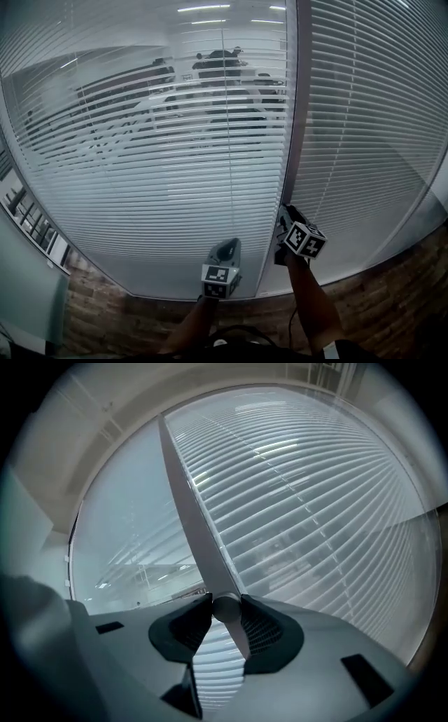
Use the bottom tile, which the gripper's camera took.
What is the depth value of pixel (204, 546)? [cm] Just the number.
12.5

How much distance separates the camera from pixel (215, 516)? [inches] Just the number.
5.4

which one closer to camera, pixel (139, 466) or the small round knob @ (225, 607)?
small round knob @ (225, 607)

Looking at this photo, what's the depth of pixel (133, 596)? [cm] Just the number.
16.5

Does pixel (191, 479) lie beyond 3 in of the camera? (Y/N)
Y

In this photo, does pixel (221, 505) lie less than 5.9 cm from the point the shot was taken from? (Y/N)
N

